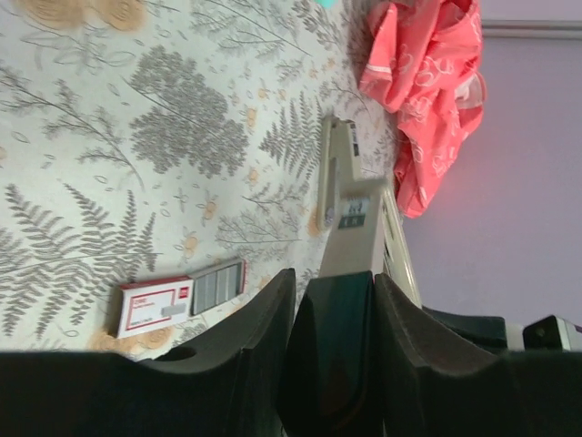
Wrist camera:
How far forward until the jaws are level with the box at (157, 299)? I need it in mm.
Looks like 70 millimeters.

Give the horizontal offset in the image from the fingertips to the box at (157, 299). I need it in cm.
Around 14.3 centimeters to the left.

